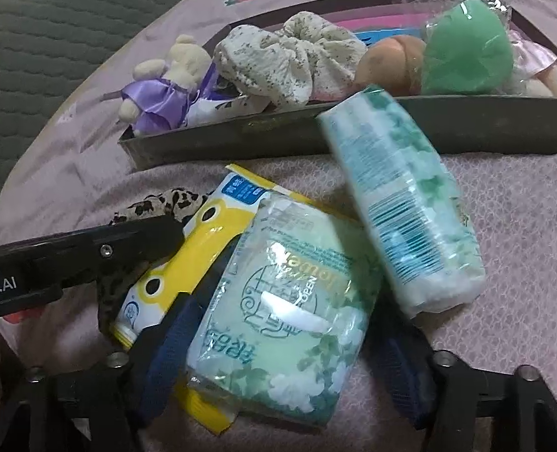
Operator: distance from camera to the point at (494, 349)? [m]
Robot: 0.086
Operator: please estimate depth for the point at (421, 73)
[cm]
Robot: 12.3
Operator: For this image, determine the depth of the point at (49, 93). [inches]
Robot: 18.3
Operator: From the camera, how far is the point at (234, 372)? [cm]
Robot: 8.6
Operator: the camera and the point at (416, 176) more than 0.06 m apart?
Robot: Yes.
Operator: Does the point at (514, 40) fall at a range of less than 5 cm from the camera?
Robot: No.
